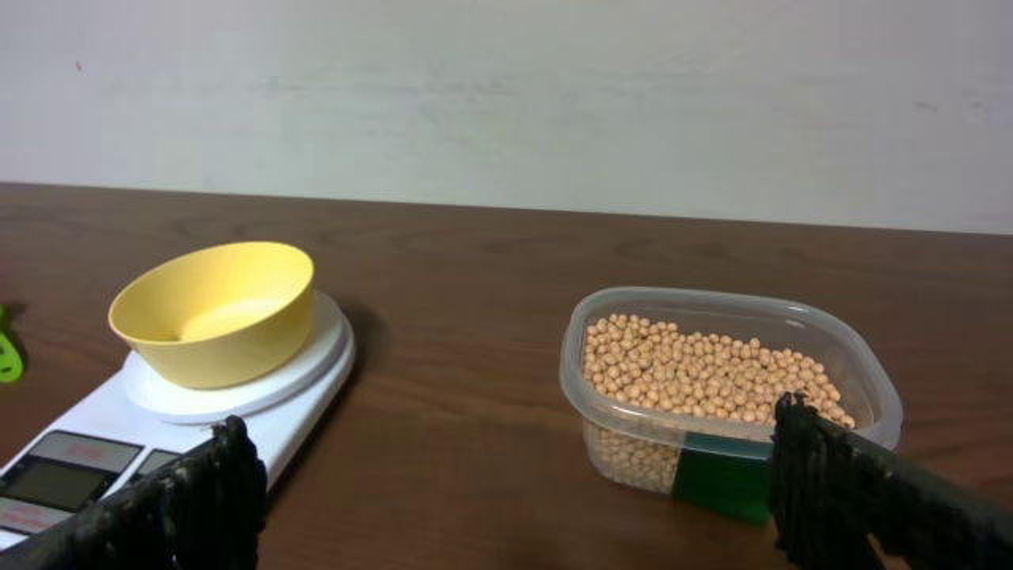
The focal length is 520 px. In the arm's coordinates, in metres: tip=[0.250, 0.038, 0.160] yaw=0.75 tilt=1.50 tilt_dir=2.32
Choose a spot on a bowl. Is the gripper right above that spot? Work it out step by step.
Bowl: pixel (212, 315)
Spot straight below the gripper: below the image
Error right in the image ≈ -0.210 m
Error up in the image ≈ 0.239 m
Image right, in the arm's axes = (cos(yaw), sin(yaw)) = (cos(0.75), sin(0.75)) = (0.732, 0.682)
Image up, in the arm's axes = (-sin(yaw), cos(yaw)) = (-0.682, 0.732)
Move = error right × image right + error up × image up = -0.210 × (0.732, 0.682) + 0.239 × (-0.682, 0.732) = (-0.317, 0.032) m
New position = tip + move = (0.250, 0.038) + (-0.317, 0.032) = (-0.067, 0.070) m
Distance to move = √((-0.317)² + 0.032²) = 0.319 m
Lined up (within 0.02 m)? 0.319 ≥ 0.02, so no
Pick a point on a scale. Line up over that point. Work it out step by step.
Scale: pixel (143, 420)
Spot straight below the gripper: below the image
Error right in the image ≈ -0.222 m
Error up in the image ≈ 0.163 m
Image right, in the arm's axes = (cos(yaw), sin(yaw)) = (cos(0.75), sin(0.75)) = (0.732, 0.682)
Image up, in the arm's axes = (-sin(yaw), cos(yaw)) = (-0.682, 0.732)
Move = error right × image right + error up × image up = -0.222 × (0.732, 0.682) + 0.163 × (-0.682, 0.732) = (-0.274, -0.032) m
New position = tip + move = (0.250, 0.038) + (-0.274, -0.032) = (-0.024, 0.006) m
Distance to move = √((-0.274)² + (-0.032)²) = 0.276 m
Lined up to begin with (within 0.02 m)? 0.276 ≥ 0.02, so no
